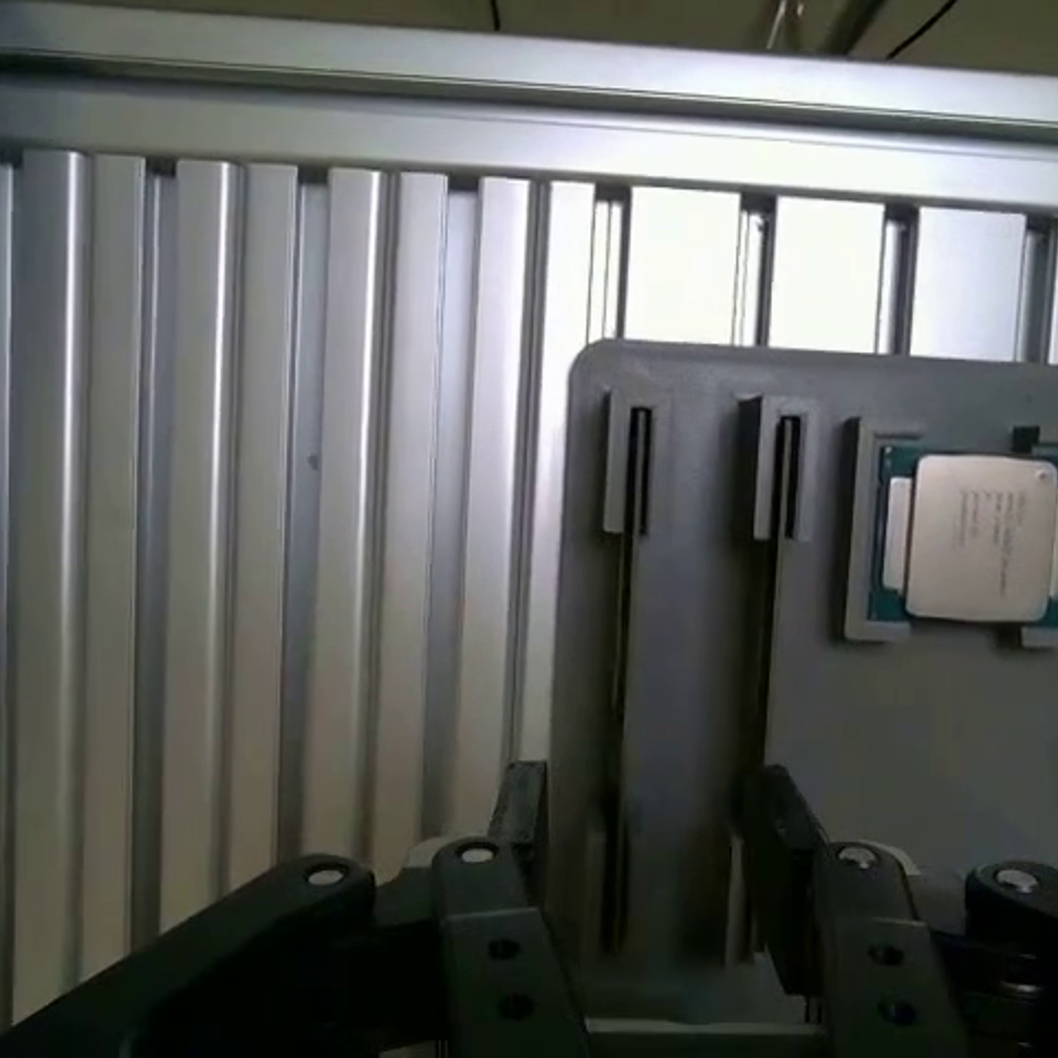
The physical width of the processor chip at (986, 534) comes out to 3.8 centimeters.
